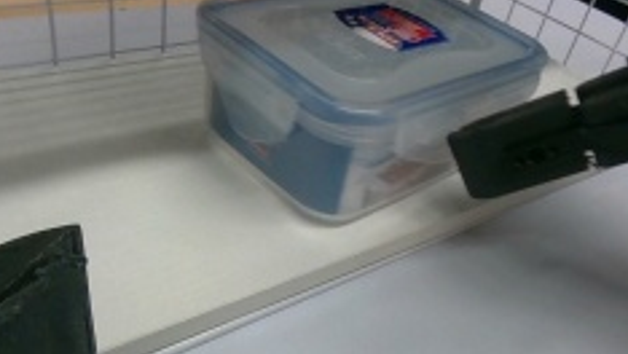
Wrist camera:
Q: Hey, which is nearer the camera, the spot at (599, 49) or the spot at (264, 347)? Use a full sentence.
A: Comparing the spot at (599, 49) and the spot at (264, 347), the smaller distance from the camera belongs to the spot at (264, 347).
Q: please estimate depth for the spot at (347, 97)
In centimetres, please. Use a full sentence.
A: The z-distance from the camera to the spot at (347, 97) is 18.9 cm.
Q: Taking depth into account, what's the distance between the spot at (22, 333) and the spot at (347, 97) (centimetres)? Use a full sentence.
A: Going straight from the spot at (22, 333) to the spot at (347, 97) covers 13.5 cm.
